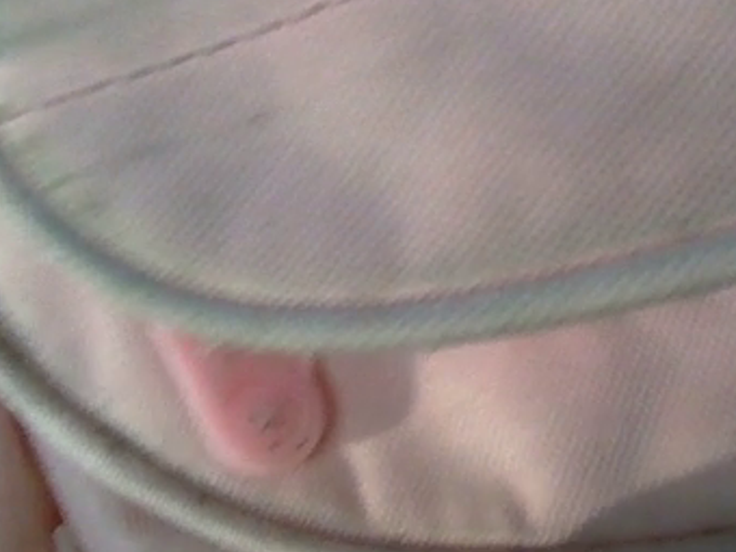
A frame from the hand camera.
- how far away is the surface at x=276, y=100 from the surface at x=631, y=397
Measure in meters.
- ~0.051 meters
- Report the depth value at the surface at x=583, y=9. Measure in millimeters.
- It's 86 millimeters away.
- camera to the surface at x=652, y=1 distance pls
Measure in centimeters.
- It's 8.3 centimeters away.
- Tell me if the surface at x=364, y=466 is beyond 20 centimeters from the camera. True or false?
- false
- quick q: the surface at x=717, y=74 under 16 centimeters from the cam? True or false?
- true
